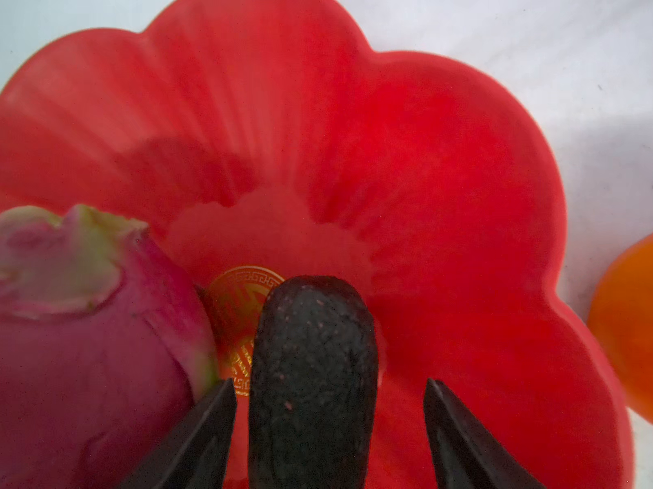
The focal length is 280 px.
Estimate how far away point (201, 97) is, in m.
0.119
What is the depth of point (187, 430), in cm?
6.9
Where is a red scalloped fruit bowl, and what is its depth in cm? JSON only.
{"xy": [296, 153], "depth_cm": 12.9}
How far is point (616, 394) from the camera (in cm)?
7.3
